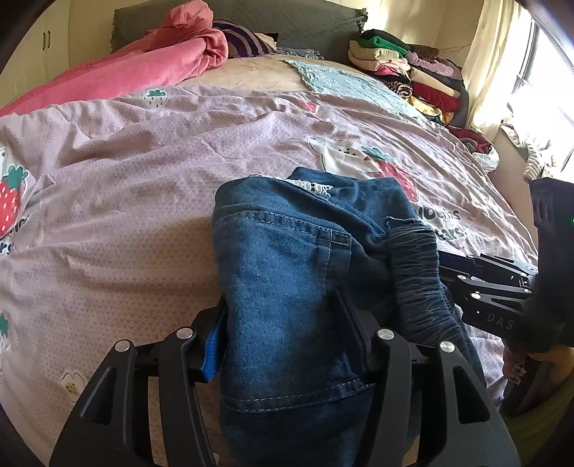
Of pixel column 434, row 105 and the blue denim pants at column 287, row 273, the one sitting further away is pixel column 434, row 105.
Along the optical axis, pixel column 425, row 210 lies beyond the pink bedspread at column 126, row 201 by 54mm.
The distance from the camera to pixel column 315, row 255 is 120mm.
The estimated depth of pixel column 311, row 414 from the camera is 70mm.
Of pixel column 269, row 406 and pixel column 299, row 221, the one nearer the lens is pixel column 269, row 406.
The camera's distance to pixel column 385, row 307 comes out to 107mm.
